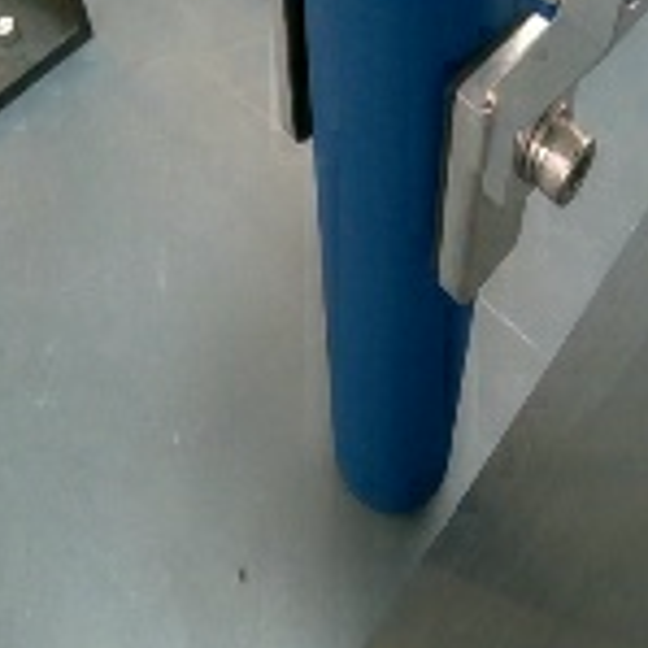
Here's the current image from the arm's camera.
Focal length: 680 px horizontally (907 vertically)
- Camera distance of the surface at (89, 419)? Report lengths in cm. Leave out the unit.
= 24.6
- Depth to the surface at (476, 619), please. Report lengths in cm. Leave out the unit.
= 17.1
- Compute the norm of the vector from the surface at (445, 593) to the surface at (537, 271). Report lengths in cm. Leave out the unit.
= 11.5
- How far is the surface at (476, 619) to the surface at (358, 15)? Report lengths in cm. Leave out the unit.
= 11.7
